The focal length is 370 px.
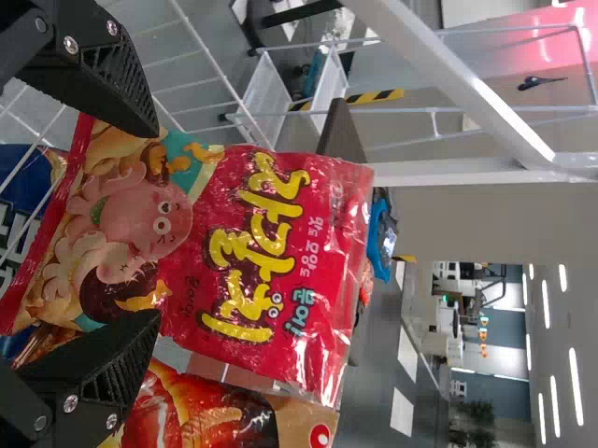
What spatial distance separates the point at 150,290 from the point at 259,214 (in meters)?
0.081

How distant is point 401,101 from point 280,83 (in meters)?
0.755

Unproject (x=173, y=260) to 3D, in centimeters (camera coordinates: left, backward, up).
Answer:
(7.9, -22.4, -2.4)

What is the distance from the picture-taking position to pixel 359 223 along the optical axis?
0.276m

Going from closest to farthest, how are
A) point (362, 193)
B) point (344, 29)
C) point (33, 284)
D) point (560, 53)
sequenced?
point (33, 284) → point (362, 193) → point (560, 53) → point (344, 29)

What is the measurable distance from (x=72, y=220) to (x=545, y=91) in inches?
75.04

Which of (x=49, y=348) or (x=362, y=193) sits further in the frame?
(x=362, y=193)

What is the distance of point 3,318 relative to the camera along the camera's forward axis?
0.730 ft

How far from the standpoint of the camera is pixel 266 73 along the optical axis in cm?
213.1

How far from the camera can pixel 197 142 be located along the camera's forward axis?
0.254 metres

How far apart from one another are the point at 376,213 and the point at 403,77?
104.7 cm

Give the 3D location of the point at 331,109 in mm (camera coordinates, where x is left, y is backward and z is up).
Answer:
(-97, -1280, 392)

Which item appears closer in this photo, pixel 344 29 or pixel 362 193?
pixel 362 193

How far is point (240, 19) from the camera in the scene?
200.6 cm

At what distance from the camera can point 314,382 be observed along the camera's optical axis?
0.758ft

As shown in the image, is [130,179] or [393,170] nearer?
[130,179]

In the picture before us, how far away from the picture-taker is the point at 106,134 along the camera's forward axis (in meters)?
0.247

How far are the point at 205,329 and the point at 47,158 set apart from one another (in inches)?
7.72

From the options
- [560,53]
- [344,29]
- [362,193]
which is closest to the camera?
[362,193]

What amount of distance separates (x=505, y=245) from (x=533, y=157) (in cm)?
197.6

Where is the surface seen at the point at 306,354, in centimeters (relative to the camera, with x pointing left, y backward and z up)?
(-0.2, -23.0, -8.3)

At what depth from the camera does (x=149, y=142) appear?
0.243 metres

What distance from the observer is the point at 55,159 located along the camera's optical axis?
292mm
